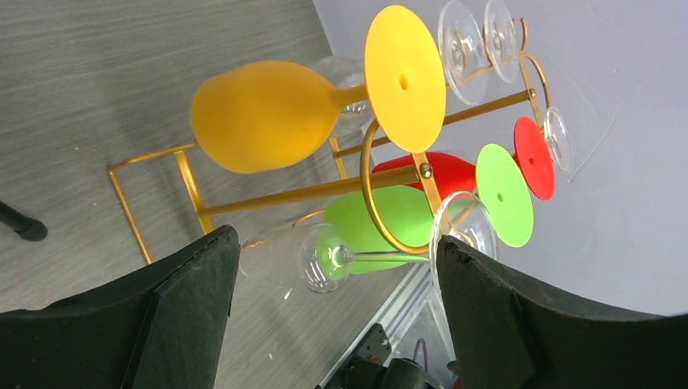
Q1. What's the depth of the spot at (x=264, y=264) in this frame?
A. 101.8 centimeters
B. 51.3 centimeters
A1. B

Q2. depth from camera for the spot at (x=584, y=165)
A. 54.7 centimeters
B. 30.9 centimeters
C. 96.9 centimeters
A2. A

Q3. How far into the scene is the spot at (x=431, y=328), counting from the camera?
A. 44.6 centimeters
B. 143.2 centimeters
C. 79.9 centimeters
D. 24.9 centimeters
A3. C

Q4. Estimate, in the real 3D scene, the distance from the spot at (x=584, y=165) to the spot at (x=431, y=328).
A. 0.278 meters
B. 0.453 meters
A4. B

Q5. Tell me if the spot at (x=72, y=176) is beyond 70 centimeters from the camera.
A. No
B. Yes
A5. A

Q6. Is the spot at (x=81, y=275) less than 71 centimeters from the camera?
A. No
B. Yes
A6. B

